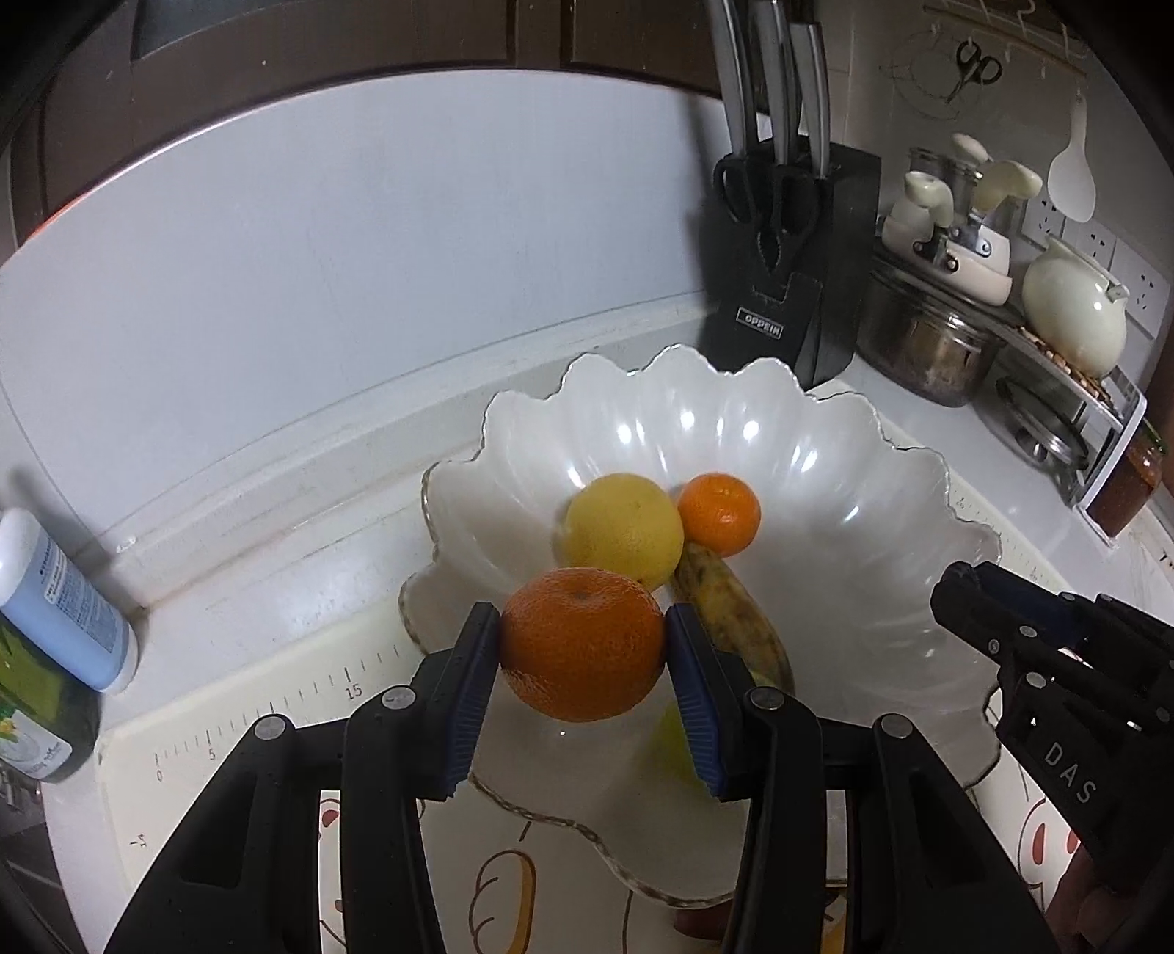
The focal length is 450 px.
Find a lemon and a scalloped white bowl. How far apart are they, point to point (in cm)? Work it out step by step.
Lemon: pixel (621, 525), depth: about 18.8 cm
Scalloped white bowl: pixel (853, 544), depth: about 23.6 cm
Difference across the image: about 14.8 cm
Depth difference = 23.6 - 18.8 = 4.8 cm
Straight-line distance = sqrt(difference across the image^2 + depth difference^2) = sqrt(14.8^2 + 4.8^2) = 15.6 cm
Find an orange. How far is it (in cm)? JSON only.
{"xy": [580, 630], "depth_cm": 10.4}
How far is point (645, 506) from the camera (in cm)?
19.3
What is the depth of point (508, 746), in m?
0.128
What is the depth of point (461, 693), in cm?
7.9
